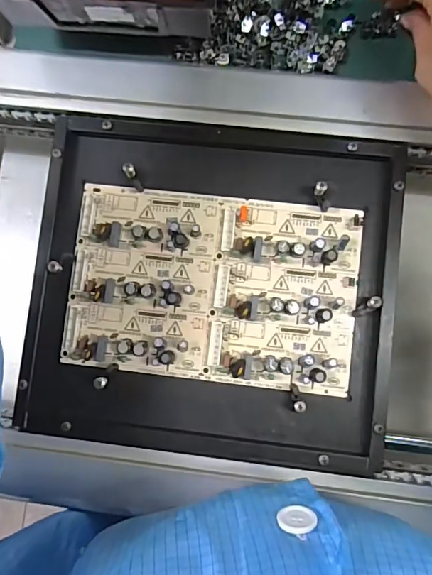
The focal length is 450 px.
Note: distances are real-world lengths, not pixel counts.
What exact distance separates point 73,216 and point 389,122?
0.243m

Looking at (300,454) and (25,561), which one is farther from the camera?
(300,454)

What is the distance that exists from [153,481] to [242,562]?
138 millimetres

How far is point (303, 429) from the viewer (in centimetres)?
31.9

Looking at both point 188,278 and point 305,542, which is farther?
point 188,278

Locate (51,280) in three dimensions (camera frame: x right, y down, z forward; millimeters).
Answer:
(-121, -6, 330)

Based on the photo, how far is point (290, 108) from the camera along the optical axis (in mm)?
334

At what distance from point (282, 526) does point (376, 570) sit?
0.045 meters

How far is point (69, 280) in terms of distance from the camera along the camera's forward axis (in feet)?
1.099

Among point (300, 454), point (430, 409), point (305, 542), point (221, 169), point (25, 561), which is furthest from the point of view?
point (430, 409)

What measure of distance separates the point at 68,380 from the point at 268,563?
19.0cm

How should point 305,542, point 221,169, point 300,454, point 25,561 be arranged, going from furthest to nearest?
point 221,169 > point 300,454 > point 25,561 > point 305,542

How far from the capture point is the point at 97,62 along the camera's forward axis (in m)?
0.344

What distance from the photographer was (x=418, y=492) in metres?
0.311

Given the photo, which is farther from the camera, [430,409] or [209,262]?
[430,409]

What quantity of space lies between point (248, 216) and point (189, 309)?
82mm

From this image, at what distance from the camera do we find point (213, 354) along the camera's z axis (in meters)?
0.322

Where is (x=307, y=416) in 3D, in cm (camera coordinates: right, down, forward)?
(6.5, 9.2, 32.0)

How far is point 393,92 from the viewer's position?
0.326 meters

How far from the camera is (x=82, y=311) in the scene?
1.088 feet

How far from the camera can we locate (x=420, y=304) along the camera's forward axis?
43.6 cm

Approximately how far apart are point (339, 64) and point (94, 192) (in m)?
0.209

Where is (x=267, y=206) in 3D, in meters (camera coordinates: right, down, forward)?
(0.038, -0.061, 0.334)
